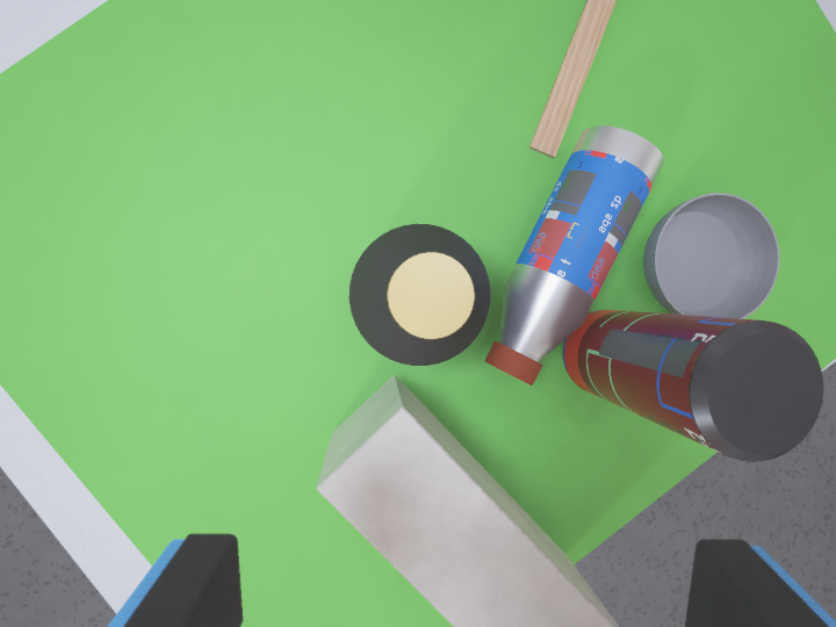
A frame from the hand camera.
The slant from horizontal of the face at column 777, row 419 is 0 deg.
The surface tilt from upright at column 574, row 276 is 88 deg.
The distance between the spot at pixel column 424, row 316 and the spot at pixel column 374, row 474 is 8 cm.
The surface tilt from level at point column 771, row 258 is 86 deg.
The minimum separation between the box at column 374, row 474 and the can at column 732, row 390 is 8 cm.
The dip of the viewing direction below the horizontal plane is 84 deg.
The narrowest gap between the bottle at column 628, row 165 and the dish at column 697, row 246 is 2 cm.
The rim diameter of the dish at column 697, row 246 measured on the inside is 7 cm.
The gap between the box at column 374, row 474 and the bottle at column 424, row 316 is 2 cm.
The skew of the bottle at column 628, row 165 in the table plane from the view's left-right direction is 63 deg.
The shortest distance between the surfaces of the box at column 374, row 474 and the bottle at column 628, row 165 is 4 cm.
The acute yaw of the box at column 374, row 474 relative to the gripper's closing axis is 46 deg.
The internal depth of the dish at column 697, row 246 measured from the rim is 2 cm.
